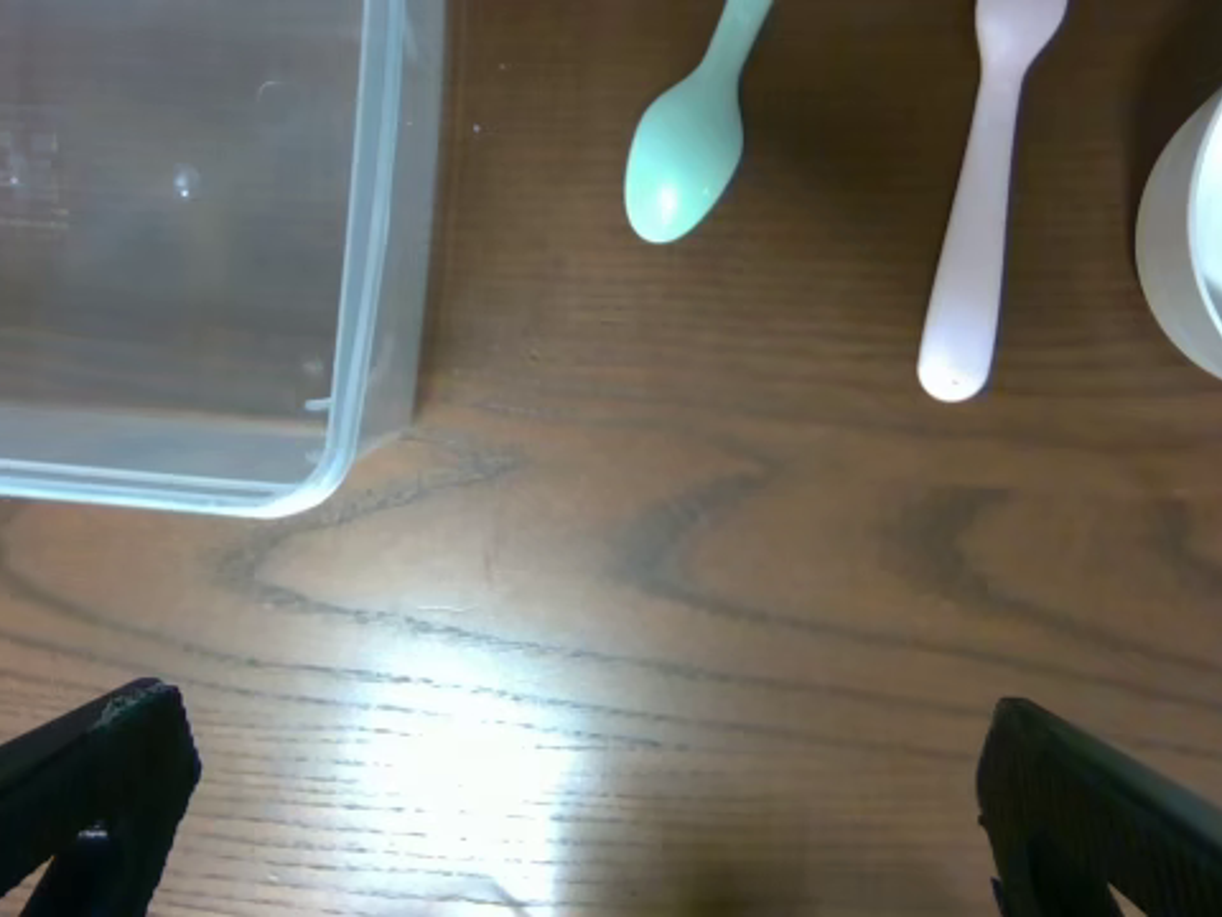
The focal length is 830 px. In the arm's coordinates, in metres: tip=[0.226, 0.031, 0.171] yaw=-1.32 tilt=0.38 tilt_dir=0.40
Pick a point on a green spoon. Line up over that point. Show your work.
Green spoon: pixel (691, 131)
Going straight down, the gripper lands at: (608, 529)
Gap right in the picture: about 0.025 m
Gap up in the picture: about 0.126 m
Picture right, in the arm's axes = (cos(yaw), sin(yaw)) = (cos(-1.32), sin(-1.32)) = (0.248, -0.969)
Picture up, in the arm's axes = (-sin(yaw), cos(yaw)) = (0.969, 0.248)
Move = gap right * picture right + gap up * picture up = 0.025 * (0.248, -0.969) + 0.126 * (0.969, 0.248) = (0.128, 0.007) m
New position = tip + move = (0.226, 0.031) + (0.128, 0.007) = (0.354, 0.038) m
Distance to move = sqrt(0.128^2 + 0.007^2) = 0.128 m
Lined up before moving (within 0.02 m)? 0.128 >= 0.02, so no
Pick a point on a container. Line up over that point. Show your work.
Container: pixel (103, 187)
Going straight down, the gripper lands at: (608, 529)
Gap right in the picture: about -0.173 m
Gap up in the picture: about 0.115 m
Picture right, in the arm's axes = (cos(yaw), sin(yaw)) = (cos(-1.32), sin(-1.32)) = (0.248, -0.969)
Picture up, in the arm's axes = (-sin(yaw), cos(yaw)) = (0.969, 0.248)
Move = gap right * picture right + gap up * picture up = -0.173 * (0.248, -0.969) + 0.115 * (0.969, 0.248) = (0.069, 0.196) m
New position = tip + move = (0.226, 0.031) + (0.069, 0.196) = (0.295, 0.227) m
Distance to move = sqrt(0.069^2 + 0.196^2) = 0.208 m
Lined up before moving (within 0.02 m)? 0.208 >= 0.02, so no
